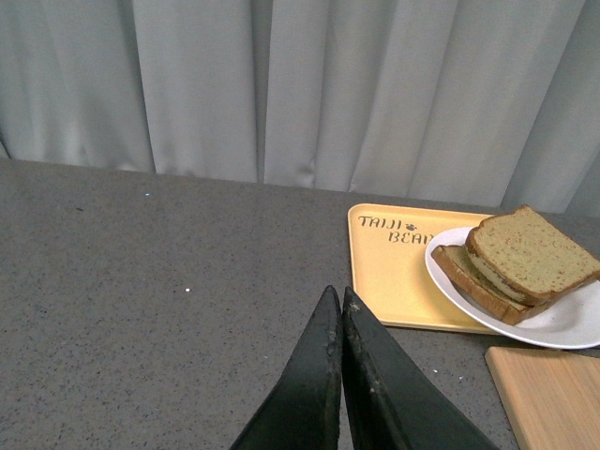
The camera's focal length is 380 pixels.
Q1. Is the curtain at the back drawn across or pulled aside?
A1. The curtain is drawn across the background.

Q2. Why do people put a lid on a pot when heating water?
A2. A lid keeps heat in, so the water boils faster.

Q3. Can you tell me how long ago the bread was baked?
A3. I can't tell from the photo when the bread was baked.

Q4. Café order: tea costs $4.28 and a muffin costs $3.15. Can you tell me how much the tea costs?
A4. The tea costs $4.28.

Q5. Is pixel <182, 94> further back in the scene than pixel <368, 270>? True or false?
A5. true

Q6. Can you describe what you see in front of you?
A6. I see a dark speckled surface with a sandwich on a white plate, a yellow board with lettering under part of the plate, a wooden board near the corner, a pale curtain behind, and my dark gripper at the bottom.

Q7. In the actual world, pixel <182, 94> is how far from the plate at <553, 328> in m?
A7. 0.559 meters

Q8. Find the depth of the plate at <553, 328>. Measure in m.
A8. 0.395 meters

Q9. Give me the depth of pixel <95, 110>. Measure in m.
A9. 0.570 meters

